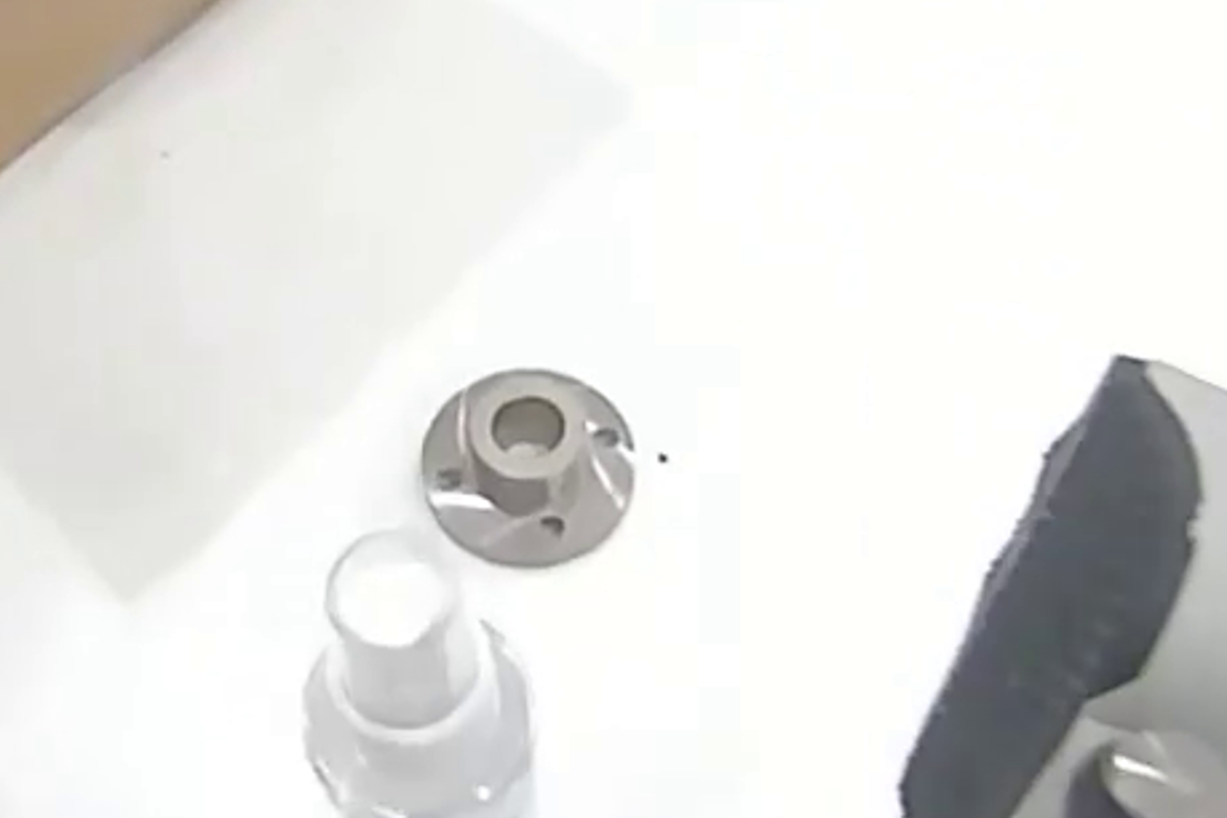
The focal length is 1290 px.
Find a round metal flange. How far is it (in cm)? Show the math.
Position in the image: (525, 474)
Opposite edges: (421, 469), (634, 469)
Size in pixels = 634 − 421 = 213 px
Actual size ≈ 5.6 cm
Distance = focal length × actual size ÷ size in pixels = 1290 × 5.6 ÷ 213 = 33.9 cm
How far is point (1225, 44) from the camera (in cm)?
40.4
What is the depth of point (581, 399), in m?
0.341
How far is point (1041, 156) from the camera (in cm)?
38.4
